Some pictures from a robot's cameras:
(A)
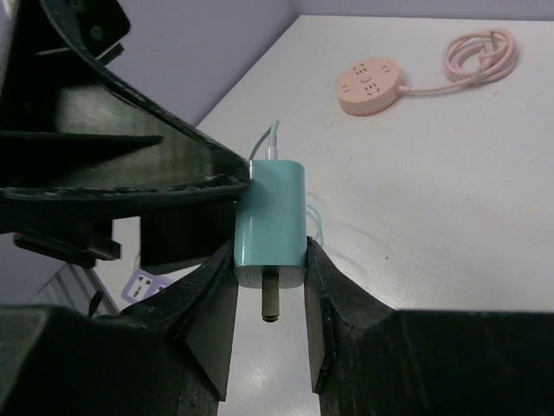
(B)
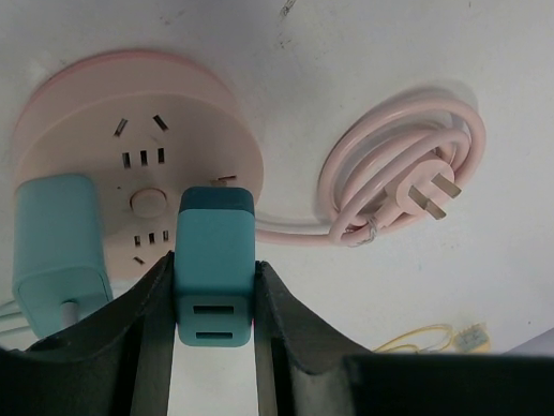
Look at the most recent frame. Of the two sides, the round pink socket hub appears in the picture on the left.
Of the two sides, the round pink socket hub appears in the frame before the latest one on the right.
